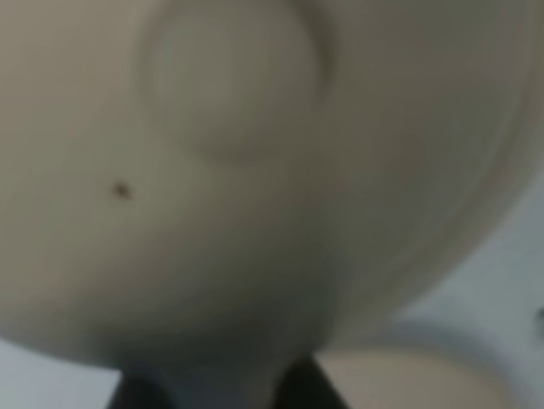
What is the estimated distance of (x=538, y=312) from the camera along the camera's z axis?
0.265 meters

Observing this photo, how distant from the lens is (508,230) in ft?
0.835

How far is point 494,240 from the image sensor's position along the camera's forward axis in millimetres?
253

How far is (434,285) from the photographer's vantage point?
0.246 meters

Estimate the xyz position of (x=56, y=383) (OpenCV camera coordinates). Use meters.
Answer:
(-0.048, 0.039, 0.222)

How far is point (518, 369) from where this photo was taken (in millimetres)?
267

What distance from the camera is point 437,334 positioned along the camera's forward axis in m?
0.254

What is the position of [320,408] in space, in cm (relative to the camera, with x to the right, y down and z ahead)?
(0.5, 2.0, 10.4)

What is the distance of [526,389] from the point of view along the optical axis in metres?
0.269

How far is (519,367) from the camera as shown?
0.875 ft

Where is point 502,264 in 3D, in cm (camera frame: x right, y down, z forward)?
(5.6, 1.4, 25.7)

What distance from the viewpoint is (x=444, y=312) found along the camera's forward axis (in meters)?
0.254
